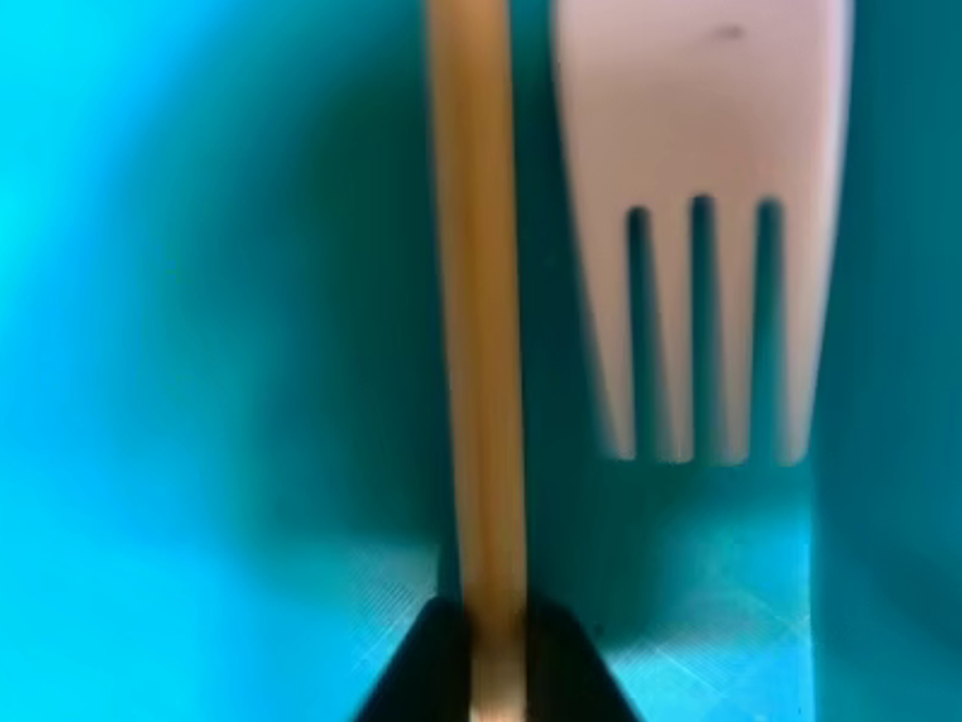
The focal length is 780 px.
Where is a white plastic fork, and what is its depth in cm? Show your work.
Location: (701, 169)
Endpoints: (573, 196), (835, 196)
Apparent size = 835 − 573 = 262 px
Physical size ≈ 2.5 cm
Distance from the camera = focal length × physical size / apparent size = 780 × 2.5 / 262 = 7.4 cm
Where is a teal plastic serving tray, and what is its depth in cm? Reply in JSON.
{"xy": [25, 290], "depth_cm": 8.9}
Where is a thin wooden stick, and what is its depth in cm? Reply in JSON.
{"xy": [472, 290], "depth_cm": 8.2}
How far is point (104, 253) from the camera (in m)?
0.09
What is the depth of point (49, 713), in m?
0.11
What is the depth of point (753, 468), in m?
0.09
